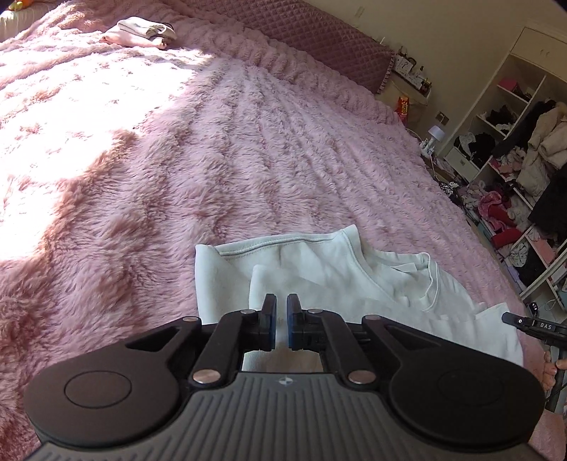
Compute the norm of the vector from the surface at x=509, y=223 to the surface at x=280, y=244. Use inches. 89.8 inches
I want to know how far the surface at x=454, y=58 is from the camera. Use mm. 1668 millimeters
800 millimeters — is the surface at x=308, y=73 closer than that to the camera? No
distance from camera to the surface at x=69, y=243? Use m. 0.144 meters
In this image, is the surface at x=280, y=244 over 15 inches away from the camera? No
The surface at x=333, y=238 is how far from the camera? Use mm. 304 millimeters
